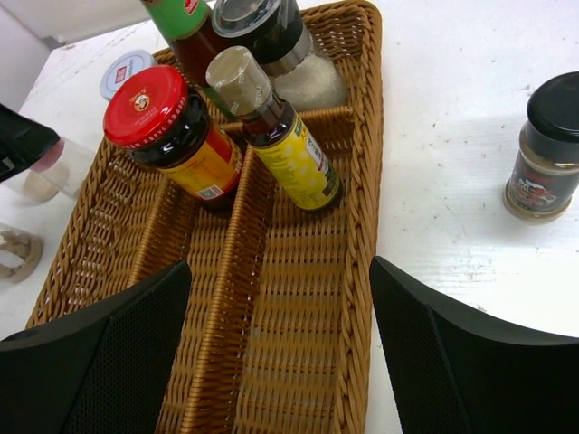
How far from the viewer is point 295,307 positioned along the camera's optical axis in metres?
0.28

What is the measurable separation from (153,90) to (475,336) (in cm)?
23.8

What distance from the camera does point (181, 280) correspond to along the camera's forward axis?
136mm

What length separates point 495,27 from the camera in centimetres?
32.6

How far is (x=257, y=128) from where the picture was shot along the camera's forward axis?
0.22m

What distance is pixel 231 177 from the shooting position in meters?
0.29

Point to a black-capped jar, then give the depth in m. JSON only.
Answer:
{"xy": [545, 149], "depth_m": 0.181}

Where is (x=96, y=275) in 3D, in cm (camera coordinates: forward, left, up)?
(36.0, 19.8, -5.6)

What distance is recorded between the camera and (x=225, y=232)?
34.4cm

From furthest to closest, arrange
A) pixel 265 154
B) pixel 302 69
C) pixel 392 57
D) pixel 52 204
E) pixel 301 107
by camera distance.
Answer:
1. pixel 52 204
2. pixel 392 57
3. pixel 301 107
4. pixel 302 69
5. pixel 265 154

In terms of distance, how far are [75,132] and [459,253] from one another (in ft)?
1.79

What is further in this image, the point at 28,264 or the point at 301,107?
the point at 28,264

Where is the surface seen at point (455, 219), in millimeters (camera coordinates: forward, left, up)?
(271, -126, 1)

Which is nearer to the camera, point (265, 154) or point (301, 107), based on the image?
point (265, 154)

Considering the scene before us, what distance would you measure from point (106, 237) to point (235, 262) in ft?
0.59

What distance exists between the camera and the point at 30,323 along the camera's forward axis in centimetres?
30.8

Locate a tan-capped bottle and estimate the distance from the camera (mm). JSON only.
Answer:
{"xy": [271, 126], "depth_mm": 216}

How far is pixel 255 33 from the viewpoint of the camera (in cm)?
23.8

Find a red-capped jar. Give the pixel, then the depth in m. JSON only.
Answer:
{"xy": [172, 131], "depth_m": 0.232}

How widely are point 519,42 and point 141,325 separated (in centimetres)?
37.2
